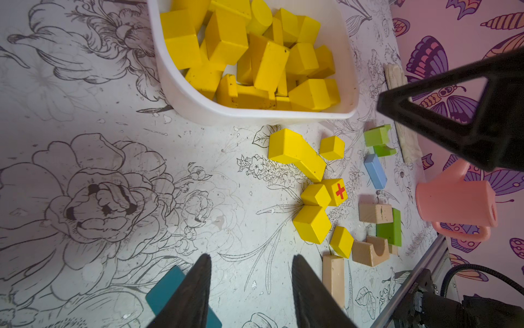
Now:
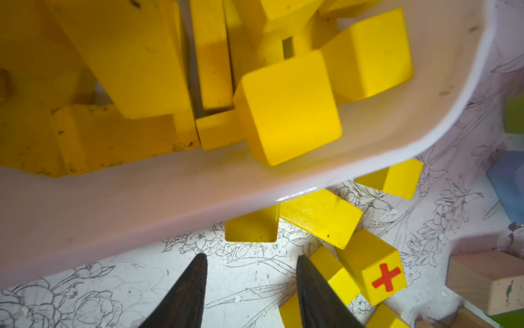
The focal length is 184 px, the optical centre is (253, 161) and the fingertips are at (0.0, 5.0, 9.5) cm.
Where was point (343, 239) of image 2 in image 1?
[320, 175]
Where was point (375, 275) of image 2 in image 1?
[336, 188]
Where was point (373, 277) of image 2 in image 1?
[335, 189]
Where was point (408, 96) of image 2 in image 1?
[340, 106]
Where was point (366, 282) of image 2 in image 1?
[333, 192]
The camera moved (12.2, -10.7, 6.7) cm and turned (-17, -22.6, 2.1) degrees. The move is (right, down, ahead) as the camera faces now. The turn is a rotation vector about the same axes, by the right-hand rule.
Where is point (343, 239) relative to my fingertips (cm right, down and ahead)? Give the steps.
Match in image 1: (320, 175)
Lens distortion: small
Corrected for the turn = (320, 175) rotated by (17, 22.6, -2.1) degrees = (426, 110)
Parallax in y = 110 - 239 = -129 px
Pixels from centre = 110 - 161 = -51 px
Depth = (focal length * move down - pixels from centre * move ahead) / parallax = (184 * (-10.7) - (-51) * 6.7) / (-129) = (-1968.8 - (-341.7)) / (-129) = -1627.1 / (-129) = 12.6 cm
Right of the camera ≈ 6.2 cm
Down from the camera ≈ 5.0 cm
From the fingertips = (right, down, depth) - fingertips = (6.2, 5.0, 12.6) - (0.0, 5.0, 9.5) = (6.2, 0.0, 3.1) cm
Is that point where the fingertips would close? no
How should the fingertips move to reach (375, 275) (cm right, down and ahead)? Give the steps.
Match in image 1: (336, 188)
Lens distortion: small
Corrected for the turn = (336, 188) rotated by (17, 22.6, -2.1) degrees = (451, 126)
Parallax in y = 126 - 275 = -149 px
Pixels from centre = 126 - 161 = -35 px
Depth = (focal length * move down - pixels from centre * move ahead) / parallax = (184 * (-10.7) - (-35) * 6.7) / (-149) = (-1968.8 - (-234.5)) / (-149) = -1734.3 / (-149) = 11.6 cm
Right of the camera ≈ 7.8 cm
Down from the camera ≈ 6.7 cm
From the fingertips = (right, down, depth) - fingertips = (7.8, 6.7, 11.6) - (0.0, 5.0, 9.5) = (7.8, 1.7, 2.1) cm
Is that point where the fingertips would close? no
